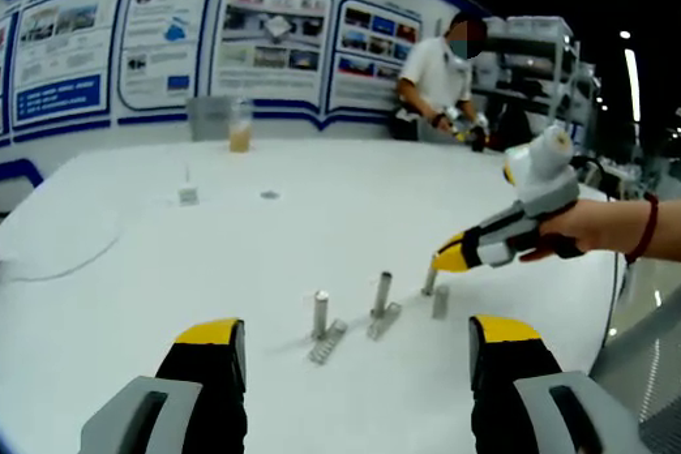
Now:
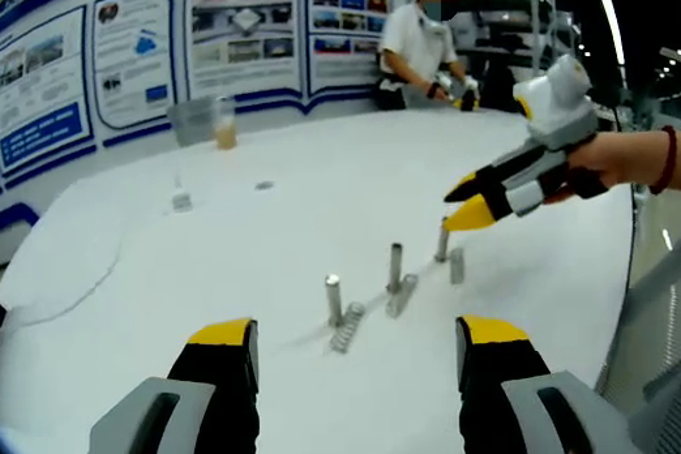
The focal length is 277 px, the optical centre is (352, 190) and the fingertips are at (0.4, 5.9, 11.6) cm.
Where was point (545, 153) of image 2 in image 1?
[523, 218]
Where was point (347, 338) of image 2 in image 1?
[327, 352]
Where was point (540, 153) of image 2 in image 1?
[519, 217]
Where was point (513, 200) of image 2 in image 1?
[483, 254]
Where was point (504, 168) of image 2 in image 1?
[488, 228]
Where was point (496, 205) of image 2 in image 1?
[470, 256]
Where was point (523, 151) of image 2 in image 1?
[507, 215]
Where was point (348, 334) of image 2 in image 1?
[328, 348]
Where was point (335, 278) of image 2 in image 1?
[325, 294]
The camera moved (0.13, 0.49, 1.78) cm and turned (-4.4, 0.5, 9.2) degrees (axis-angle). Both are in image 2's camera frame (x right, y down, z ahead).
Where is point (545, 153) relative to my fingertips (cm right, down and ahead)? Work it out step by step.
Match in image 1: (523, 218)
Lens distortion: too large to triangulate
Depth by eye ≈ 20.7 cm
Right of the camera ≈ 17.7 cm
Down from the camera ≈ -3.4 cm
Offset = (right, down, depth) - fingertips = (17.7, -3.4, 20.7) - (0.4, 5.9, 11.6) = (17.3, -9.3, 9.1) cm
Is that point where the fingertips would close? no
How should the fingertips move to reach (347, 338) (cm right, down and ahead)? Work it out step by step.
Match in image 1: (327, 352)
Lens distortion: too large to triangulate
Depth by eye ≈ 22.4 cm
Right of the camera ≈ -0.4 cm
Down from the camera ≈ 13.4 cm
Offset = (right, down, depth) - fingertips = (-0.4, 13.4, 22.4) - (0.4, 5.9, 11.6) = (-0.8, 7.5, 10.8) cm
Is that point where the fingertips would close? no
